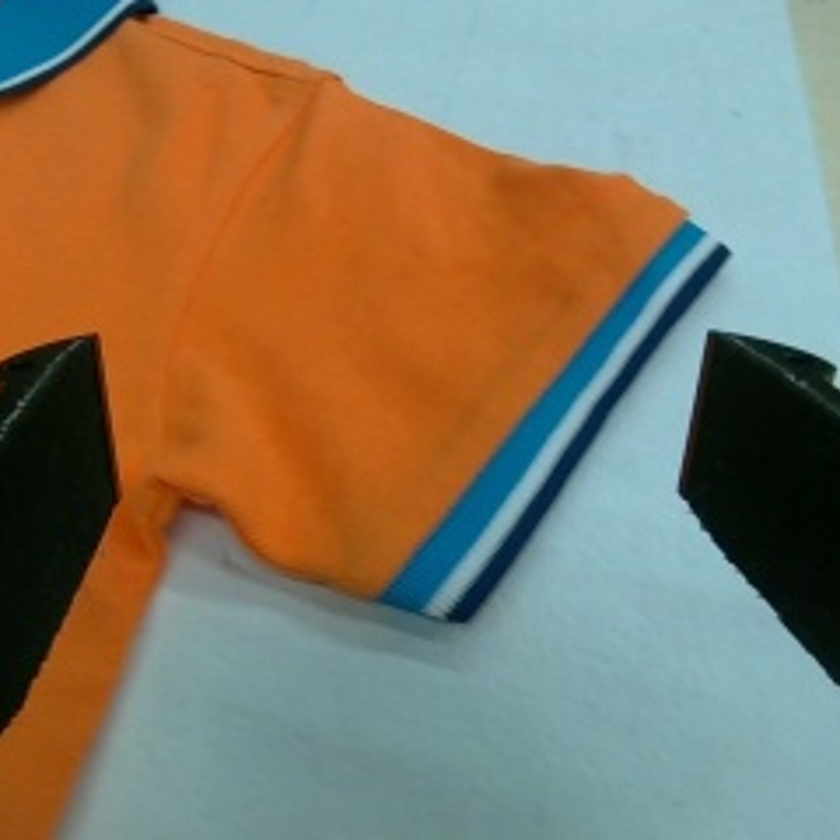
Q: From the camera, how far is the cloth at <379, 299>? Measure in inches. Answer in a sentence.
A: From the lens, the cloth at <379, 299> is about 8.2 in away.
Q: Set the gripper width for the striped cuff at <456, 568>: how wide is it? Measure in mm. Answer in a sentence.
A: A grasp on the striped cuff at <456, 568> requires a jaw opening of about 16 mm.
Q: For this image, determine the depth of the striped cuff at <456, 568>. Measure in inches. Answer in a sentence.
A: In camera coordinates, the striped cuff at <456, 568> has a depth of 6.1 in.
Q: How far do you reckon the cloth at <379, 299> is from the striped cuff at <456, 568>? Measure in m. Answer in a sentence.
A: The vector from the cloth at <379, 299> to the striped cuff at <456, 568> has a length of 0.084 m.
